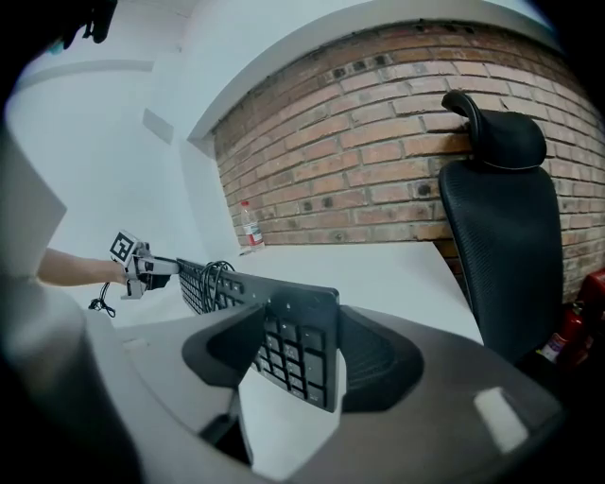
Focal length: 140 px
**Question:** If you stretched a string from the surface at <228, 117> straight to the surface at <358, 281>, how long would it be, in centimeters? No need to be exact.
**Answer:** About 88 centimeters.

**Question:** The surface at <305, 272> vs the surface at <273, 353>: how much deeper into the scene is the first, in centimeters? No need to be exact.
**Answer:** Looks like 26 centimeters.

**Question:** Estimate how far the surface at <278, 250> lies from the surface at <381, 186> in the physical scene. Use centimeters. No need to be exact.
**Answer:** About 43 centimeters apart.

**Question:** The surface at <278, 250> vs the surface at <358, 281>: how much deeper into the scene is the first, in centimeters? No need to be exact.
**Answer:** Looks like 30 centimeters.

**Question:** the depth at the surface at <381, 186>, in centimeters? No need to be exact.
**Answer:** About 36 centimeters from the camera.

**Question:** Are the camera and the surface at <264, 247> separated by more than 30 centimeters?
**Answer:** yes

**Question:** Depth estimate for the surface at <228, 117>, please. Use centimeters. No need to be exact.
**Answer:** Around 55 centimeters.

